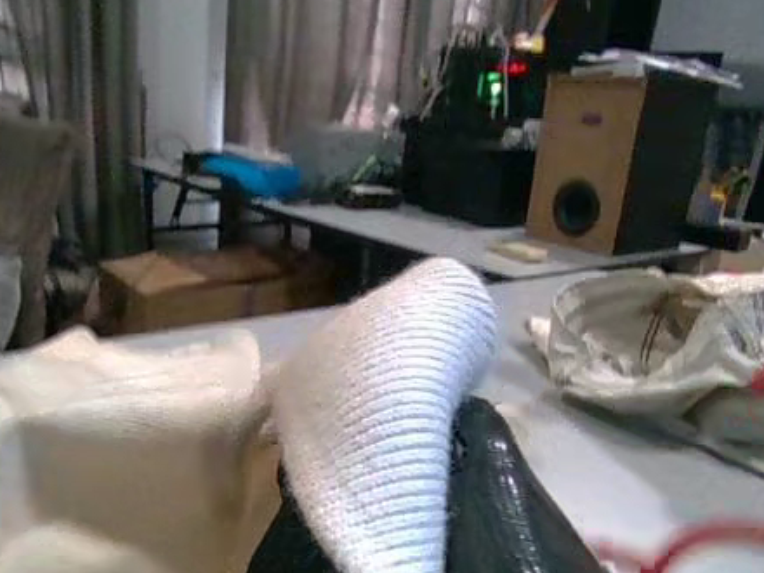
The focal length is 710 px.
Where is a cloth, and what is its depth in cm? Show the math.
Location: (650, 344)
Edge pixels: (680, 434), (744, 279)
Apparent size = √((744 - 680)² + (434 - 279)²) = 168 px
Actual size ≈ 16.0 cm
Distance = focal length · actual size / apparent size = 710 · 16.0 / 168 = 67.6 cm
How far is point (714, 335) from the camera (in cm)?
56.1
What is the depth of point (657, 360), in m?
0.685
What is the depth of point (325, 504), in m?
0.063
